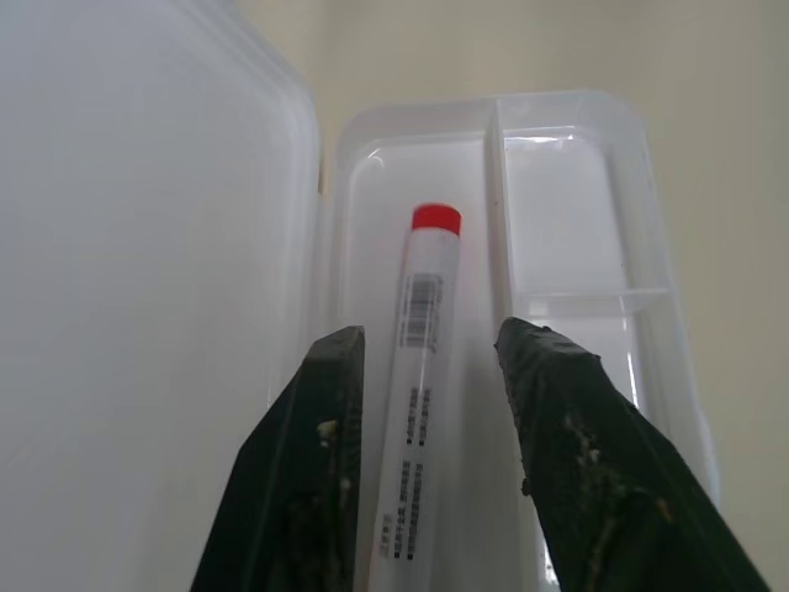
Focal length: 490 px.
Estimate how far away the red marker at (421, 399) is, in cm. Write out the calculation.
True size ~ 1.3 cm
Edge pixels: (388, 396), (441, 401)
Size in pixels = sqrt((441 - 388)**2 + (401 - 396)**2) = 53 px
Distance from the camera = focal length * true size / size in pixels = 490 * 1.3 / 53 = 12.0 cm
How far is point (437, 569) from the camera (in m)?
0.110
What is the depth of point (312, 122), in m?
0.145
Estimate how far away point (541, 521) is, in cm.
8.5
